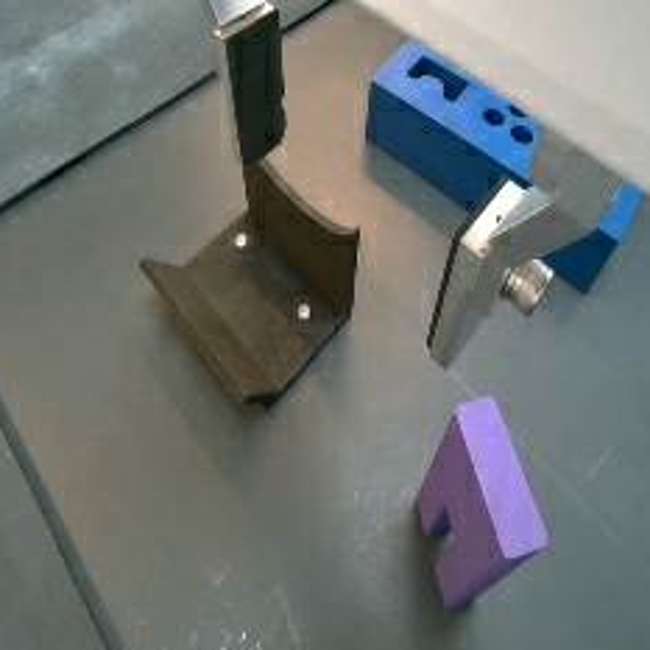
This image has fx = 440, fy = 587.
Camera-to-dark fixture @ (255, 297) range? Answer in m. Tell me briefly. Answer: It's roughly 0.343 m from the lens.
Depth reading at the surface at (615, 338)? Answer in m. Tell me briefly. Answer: Roughly 0.339 m.
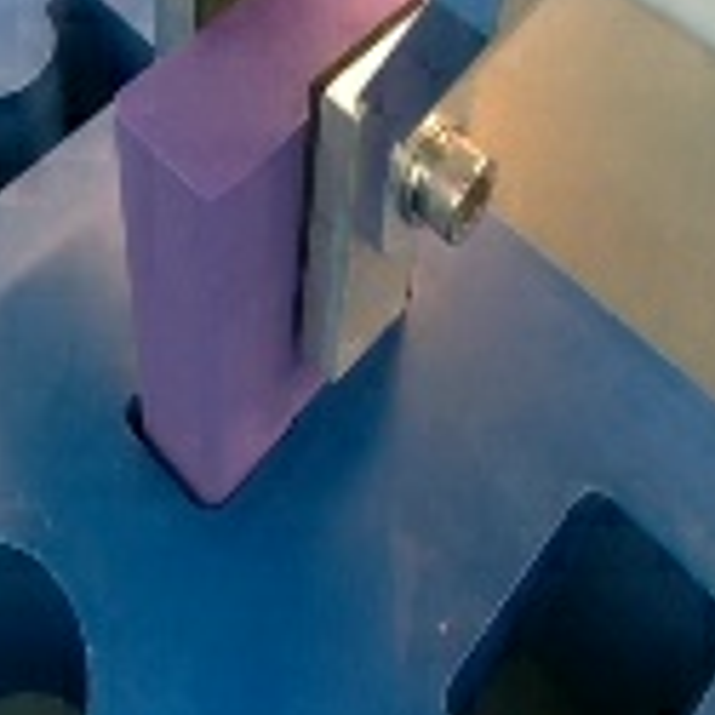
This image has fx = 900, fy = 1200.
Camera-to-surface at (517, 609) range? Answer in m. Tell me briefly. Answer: It's roughly 0.155 m from the lens.
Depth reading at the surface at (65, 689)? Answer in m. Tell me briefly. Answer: Roughly 0.173 m.
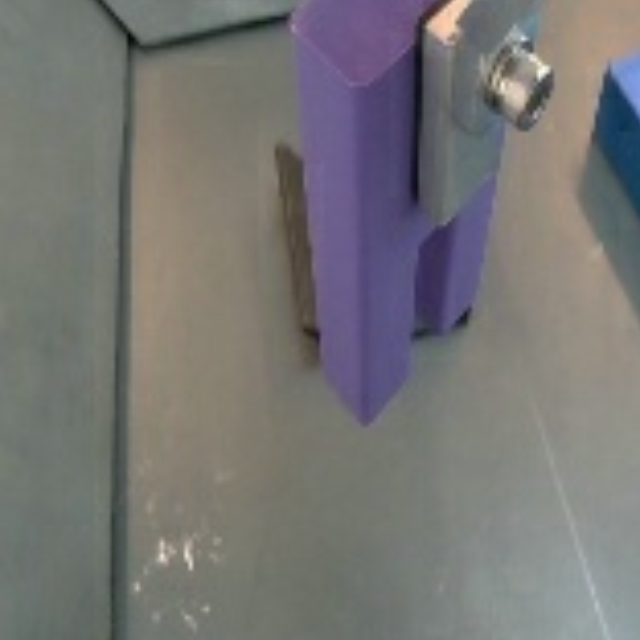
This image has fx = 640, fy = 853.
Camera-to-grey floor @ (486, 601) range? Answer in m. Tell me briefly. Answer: It's roughly 0.334 m from the lens.
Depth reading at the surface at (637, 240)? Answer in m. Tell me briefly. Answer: Roughly 0.417 m.
